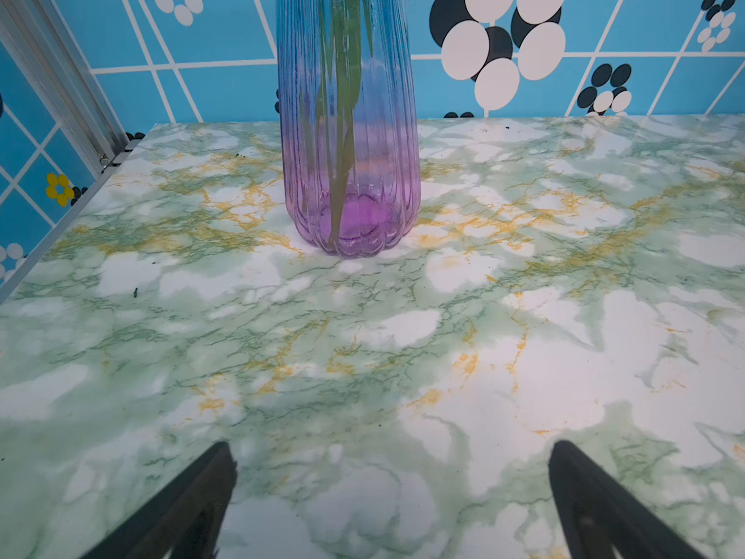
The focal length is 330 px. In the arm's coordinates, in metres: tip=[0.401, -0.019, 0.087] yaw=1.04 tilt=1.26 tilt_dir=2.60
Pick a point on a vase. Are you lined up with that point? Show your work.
Vase: at (346, 67)
Going straight down, the gripper lands at: (381, 518)
Error right in the picture: about -0.024 m
Error up in the picture: about 0.179 m
Picture right, in the arm's axes = (cos(yaw), sin(yaw)) = (cos(1.04), sin(1.04)) = (0.506, 0.862)
Picture up, in the arm's axes = (-sin(yaw), cos(yaw)) = (-0.862, 0.506)
Move = error right * picture right + error up * picture up = -0.024 * (0.506, 0.862) + 0.179 * (-0.862, 0.506) = (-0.166, 0.070) m
New position = tip + move = (0.401, -0.019) + (-0.166, 0.070) = (0.235, 0.051) m
Distance to move = sqrt((-0.166)^2 + 0.070^2) = 0.180 m
Lined up (within 0.02 m)? 0.180 >= 0.02, so no
